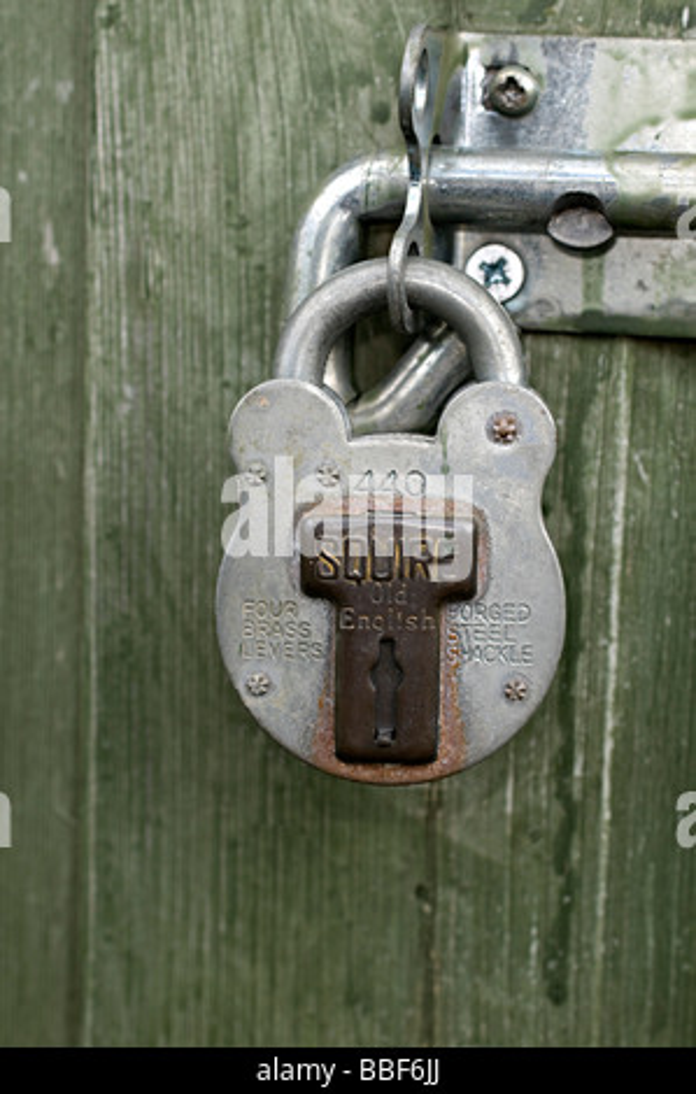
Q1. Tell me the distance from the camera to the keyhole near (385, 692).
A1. ~29.2 cm

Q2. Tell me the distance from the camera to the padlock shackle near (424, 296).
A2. ~29.1 cm

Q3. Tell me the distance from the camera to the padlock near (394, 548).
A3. ~28.8 cm

